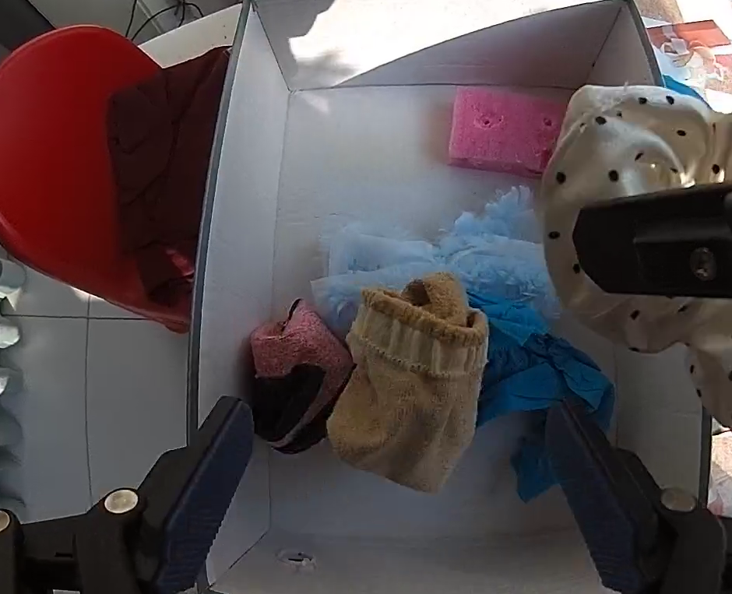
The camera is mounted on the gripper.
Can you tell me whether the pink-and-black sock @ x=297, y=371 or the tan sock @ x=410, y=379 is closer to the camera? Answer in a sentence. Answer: The tan sock is closest.
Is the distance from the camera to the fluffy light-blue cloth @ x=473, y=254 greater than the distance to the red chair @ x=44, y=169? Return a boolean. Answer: False
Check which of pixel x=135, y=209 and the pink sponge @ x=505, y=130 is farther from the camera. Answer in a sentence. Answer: Pixel x=135, y=209 is deeper.
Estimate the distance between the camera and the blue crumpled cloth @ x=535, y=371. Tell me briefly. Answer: Somewhere near 22.5 cm.
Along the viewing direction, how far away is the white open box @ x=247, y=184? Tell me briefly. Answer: Depth: 22.8 cm.
